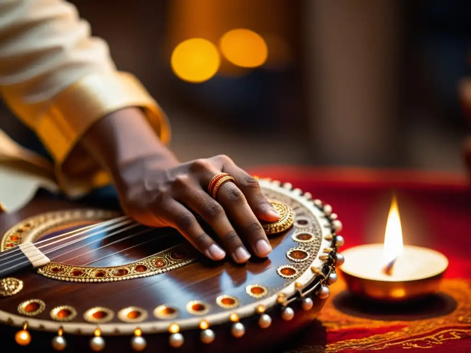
- What depth would a depth sensor at the camera report for the oil lamp near (393,266)?
(a) 145.6cm
(b) 72.1cm
(c) 35.8cm
(d) 293.8cm
- b
- Could a parallel gripper set to 10cm close around the oil lamp near (393,266)?
(a) Yes
(b) No
- a
